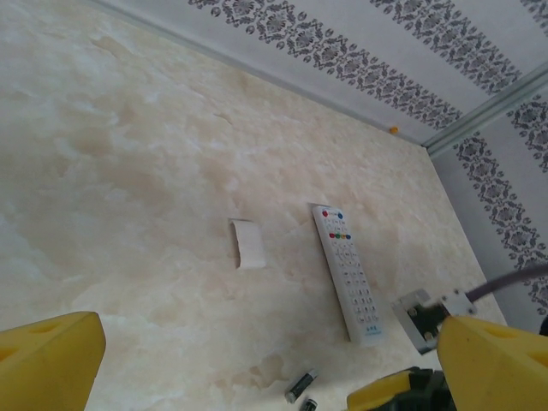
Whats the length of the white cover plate 5.6 cm
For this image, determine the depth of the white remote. 41.7 cm
